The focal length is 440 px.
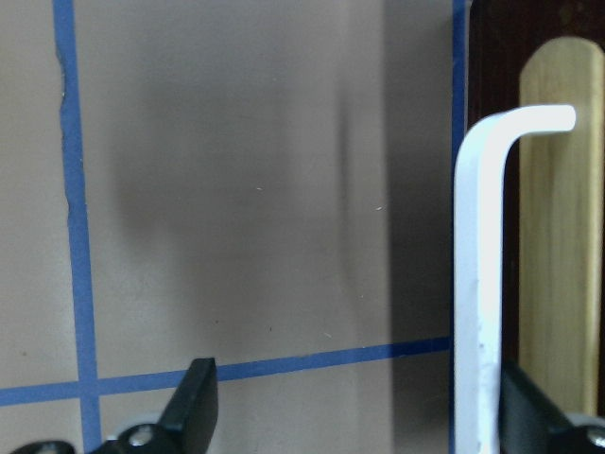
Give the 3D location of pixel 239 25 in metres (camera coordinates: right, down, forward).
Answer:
(-0.041, -0.118, 0.259)

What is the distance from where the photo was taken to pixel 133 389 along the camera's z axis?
26.4 centimetres

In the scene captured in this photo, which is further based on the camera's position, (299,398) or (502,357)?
(299,398)

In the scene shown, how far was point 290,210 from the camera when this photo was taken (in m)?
0.278

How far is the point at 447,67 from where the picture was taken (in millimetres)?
297

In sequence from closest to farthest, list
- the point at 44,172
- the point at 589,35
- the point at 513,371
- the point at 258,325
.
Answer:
1. the point at 513,371
2. the point at 589,35
3. the point at 44,172
4. the point at 258,325

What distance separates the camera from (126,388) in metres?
0.263

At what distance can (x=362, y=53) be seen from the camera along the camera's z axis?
0.919 ft

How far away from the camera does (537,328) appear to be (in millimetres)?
159

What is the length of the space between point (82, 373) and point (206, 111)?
0.169 metres

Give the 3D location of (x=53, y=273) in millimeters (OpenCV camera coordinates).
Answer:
(-144, 27, 246)

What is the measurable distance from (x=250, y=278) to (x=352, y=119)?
119mm

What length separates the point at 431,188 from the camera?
30.2cm

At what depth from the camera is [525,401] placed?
0.111 metres

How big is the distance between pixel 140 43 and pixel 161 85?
24 millimetres

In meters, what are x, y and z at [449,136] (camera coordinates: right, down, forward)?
(0.095, -0.061, 0.302)

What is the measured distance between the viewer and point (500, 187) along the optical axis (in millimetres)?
134

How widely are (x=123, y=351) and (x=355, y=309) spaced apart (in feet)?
0.481

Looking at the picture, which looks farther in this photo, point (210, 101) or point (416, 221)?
point (416, 221)

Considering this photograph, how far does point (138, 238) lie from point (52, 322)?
66 millimetres

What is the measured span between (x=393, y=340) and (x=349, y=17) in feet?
0.702

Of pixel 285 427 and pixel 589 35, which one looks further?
pixel 285 427

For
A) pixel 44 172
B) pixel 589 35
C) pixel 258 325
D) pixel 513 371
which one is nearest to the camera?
pixel 513 371
